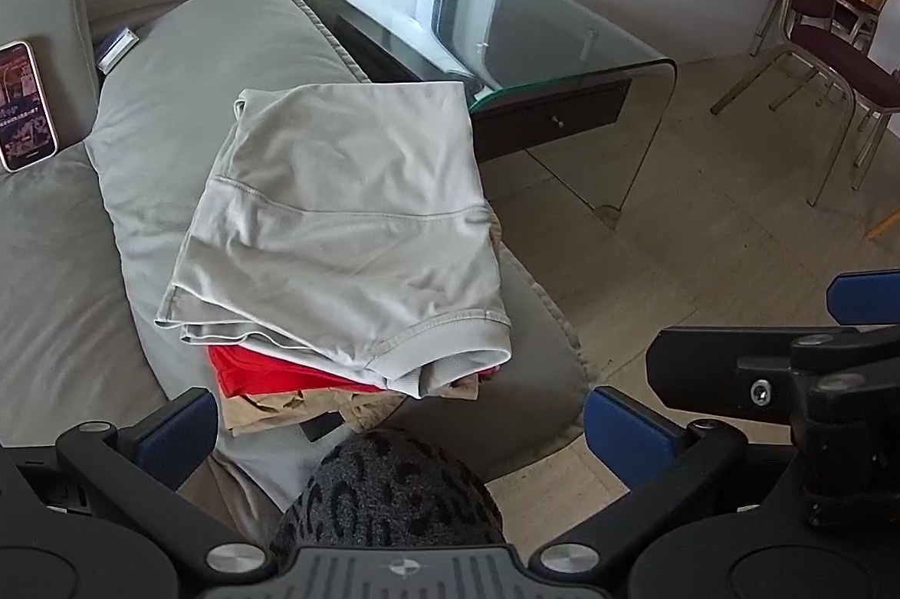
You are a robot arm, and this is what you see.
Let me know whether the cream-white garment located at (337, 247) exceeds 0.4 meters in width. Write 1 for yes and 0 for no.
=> 0
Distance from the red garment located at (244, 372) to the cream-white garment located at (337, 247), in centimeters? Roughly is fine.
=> 10
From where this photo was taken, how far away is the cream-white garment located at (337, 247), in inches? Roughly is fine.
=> 15
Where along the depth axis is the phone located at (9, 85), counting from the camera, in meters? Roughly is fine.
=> 0.56
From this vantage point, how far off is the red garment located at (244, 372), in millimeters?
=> 346
